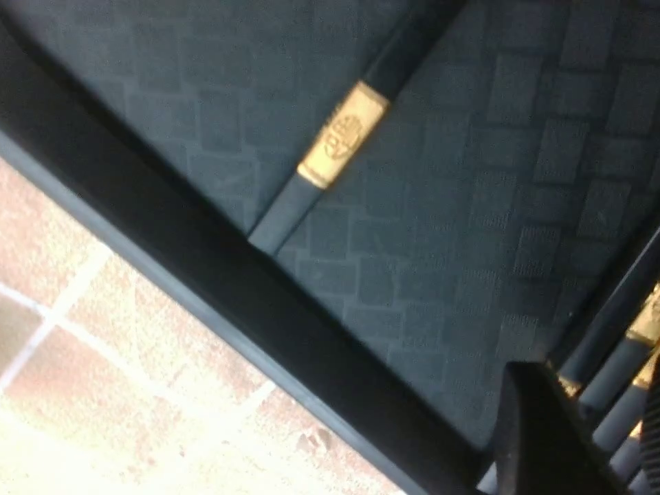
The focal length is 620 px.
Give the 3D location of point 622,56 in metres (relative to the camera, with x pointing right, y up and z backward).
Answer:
(0.049, 0.032, -0.104)

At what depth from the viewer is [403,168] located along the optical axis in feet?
0.384

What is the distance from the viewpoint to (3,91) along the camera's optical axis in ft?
0.358

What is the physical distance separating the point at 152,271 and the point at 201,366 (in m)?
0.040

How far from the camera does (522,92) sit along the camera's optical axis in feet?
0.356

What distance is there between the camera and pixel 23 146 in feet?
0.355

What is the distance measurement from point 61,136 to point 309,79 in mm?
45

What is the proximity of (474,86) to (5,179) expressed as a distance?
0.311 feet

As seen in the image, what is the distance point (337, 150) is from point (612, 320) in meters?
0.065

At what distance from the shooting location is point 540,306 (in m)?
0.128

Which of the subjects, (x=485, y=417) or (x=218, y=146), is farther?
(x=485, y=417)

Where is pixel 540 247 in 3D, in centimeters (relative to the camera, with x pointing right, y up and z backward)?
(4.2, 0.0, -12.2)

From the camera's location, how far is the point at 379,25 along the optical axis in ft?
0.348

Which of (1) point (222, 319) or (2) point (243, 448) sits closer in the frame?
(1) point (222, 319)

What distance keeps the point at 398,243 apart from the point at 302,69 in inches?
1.52

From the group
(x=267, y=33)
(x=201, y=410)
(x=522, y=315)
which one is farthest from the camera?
(x=201, y=410)

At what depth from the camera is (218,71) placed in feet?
0.369

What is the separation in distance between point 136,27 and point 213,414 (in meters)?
0.092

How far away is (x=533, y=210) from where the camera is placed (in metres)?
0.119

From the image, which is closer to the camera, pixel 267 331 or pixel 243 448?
pixel 267 331

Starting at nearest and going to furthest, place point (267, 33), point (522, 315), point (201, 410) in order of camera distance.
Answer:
point (267, 33)
point (522, 315)
point (201, 410)

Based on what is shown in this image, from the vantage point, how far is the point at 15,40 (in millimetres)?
112

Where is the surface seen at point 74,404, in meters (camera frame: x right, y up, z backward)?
(-0.064, -0.040, -0.159)
